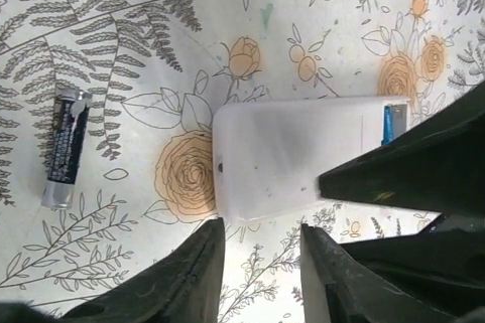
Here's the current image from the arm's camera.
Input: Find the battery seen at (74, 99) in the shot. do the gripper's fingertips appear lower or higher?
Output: Lower
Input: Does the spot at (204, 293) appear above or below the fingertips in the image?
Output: Below
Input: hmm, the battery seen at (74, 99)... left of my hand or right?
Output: Left
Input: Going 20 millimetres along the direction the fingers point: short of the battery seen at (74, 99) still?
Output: Yes
